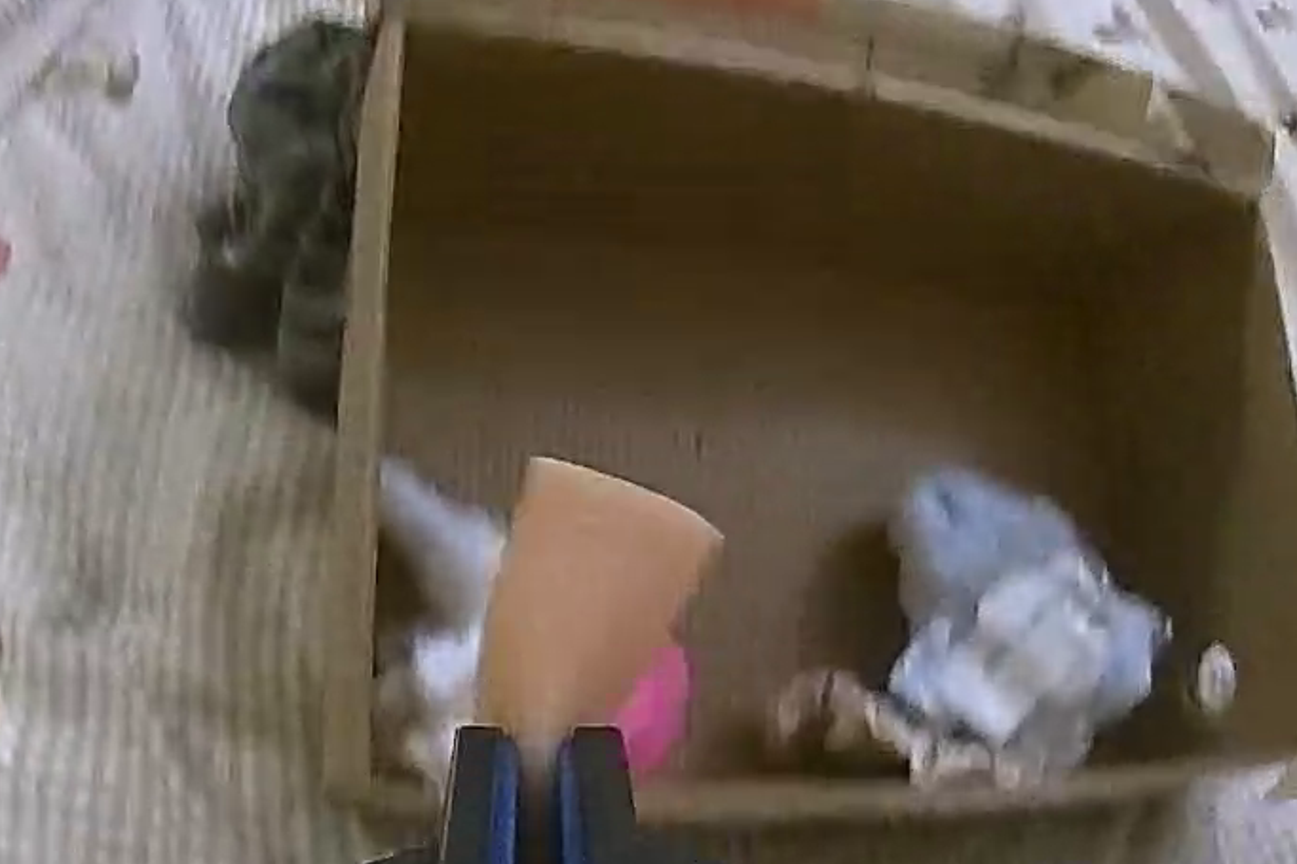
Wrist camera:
Does the peach soft cone fit in 10 millimetres of space side to side? Return JSON.
=> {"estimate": false}
From where this photo was taken, how far away is the open brown cardboard box in mm? Roughly is fine. Return JSON.
=> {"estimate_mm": 315}
How long do you think the peach soft cone is in mm? Roughly is fine. Return JSON.
=> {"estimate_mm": 32}
i need the depth for the peach soft cone
In mm, please. Roughly is fine. Return JSON.
=> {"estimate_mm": 132}
